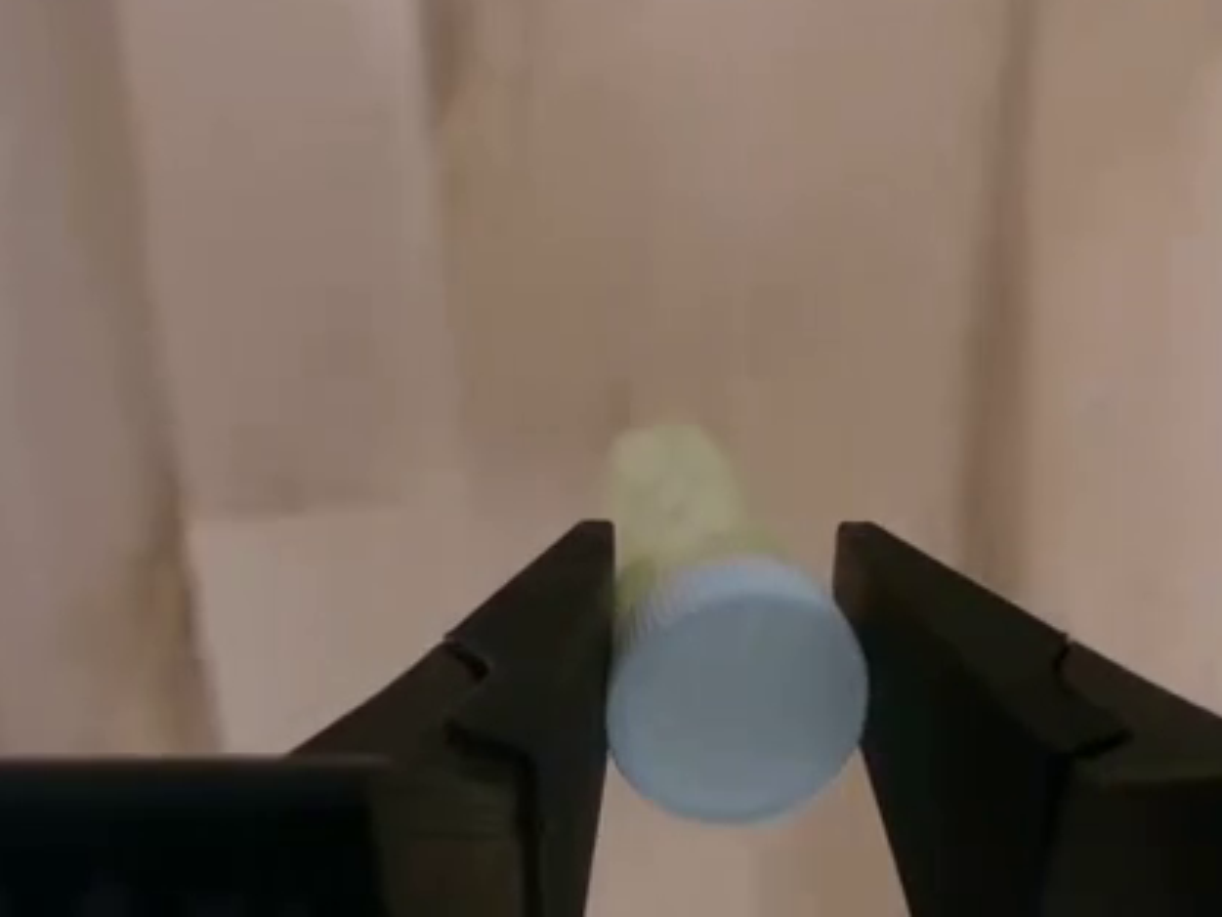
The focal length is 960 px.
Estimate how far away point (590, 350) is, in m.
0.14
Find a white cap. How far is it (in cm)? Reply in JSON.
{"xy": [742, 669], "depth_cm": 8.4}
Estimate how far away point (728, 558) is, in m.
0.09
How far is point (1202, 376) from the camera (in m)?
0.15
